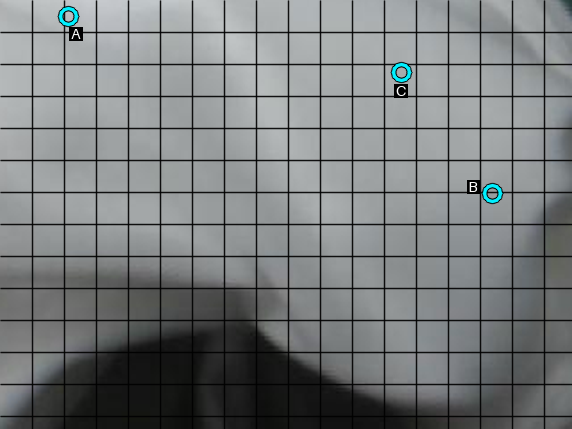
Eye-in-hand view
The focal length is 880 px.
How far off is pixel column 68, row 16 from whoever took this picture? ~0.096m.
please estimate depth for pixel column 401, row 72 ~0.100m.
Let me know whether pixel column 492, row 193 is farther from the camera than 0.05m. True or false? True.
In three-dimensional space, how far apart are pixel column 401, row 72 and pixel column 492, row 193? ~0.017m.
